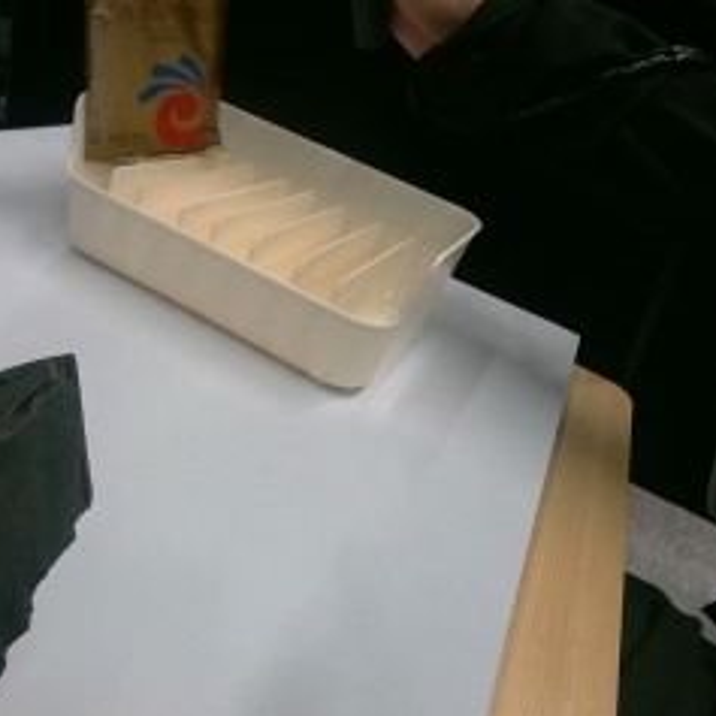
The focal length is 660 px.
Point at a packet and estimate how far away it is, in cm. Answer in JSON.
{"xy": [152, 37], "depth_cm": 38.3}
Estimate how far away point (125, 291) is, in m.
0.391
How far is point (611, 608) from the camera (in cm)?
31.9
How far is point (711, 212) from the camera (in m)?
0.357
